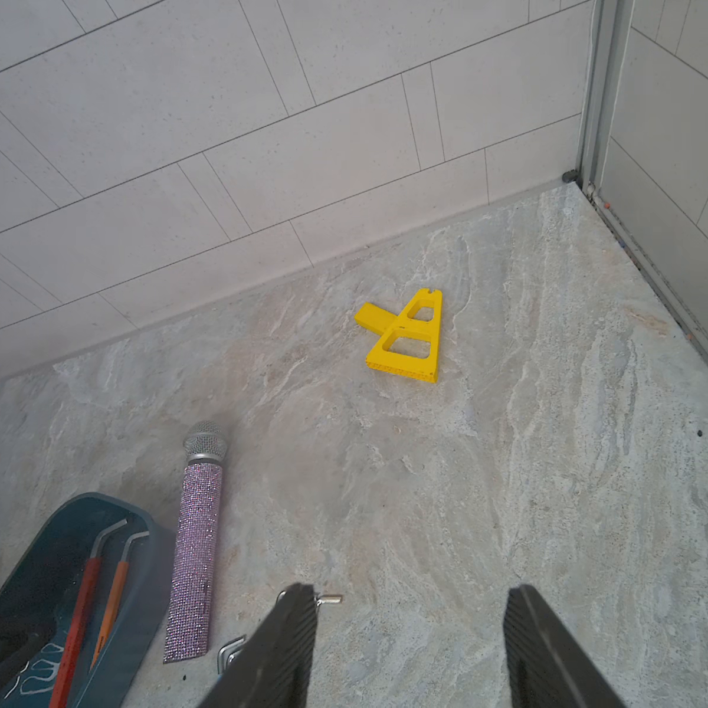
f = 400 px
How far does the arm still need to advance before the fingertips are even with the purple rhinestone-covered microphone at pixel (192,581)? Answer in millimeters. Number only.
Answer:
214
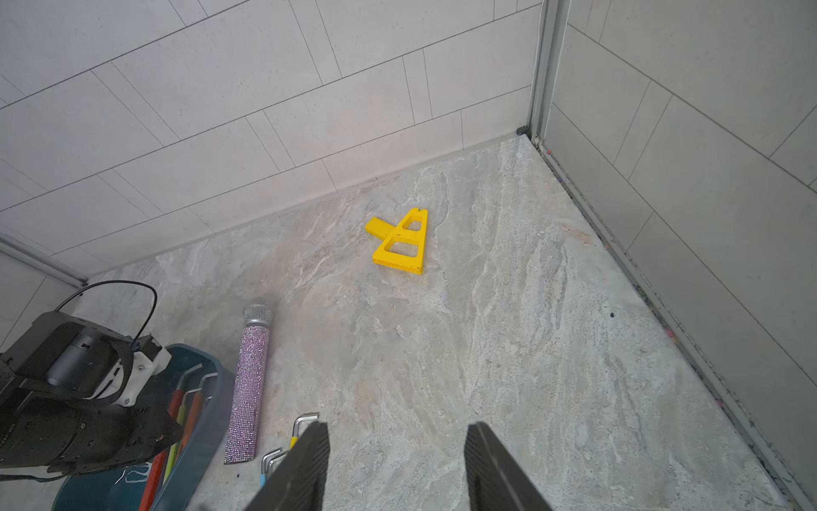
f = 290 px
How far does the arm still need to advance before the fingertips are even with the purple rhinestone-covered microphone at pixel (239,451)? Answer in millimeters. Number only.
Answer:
183
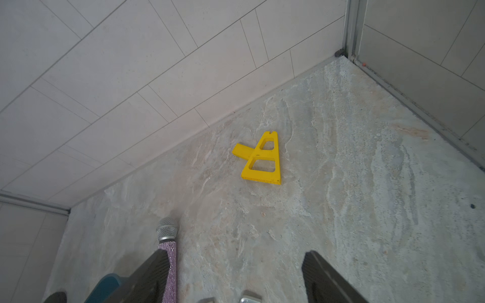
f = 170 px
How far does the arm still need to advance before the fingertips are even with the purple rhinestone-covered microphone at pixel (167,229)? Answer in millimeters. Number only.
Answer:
234
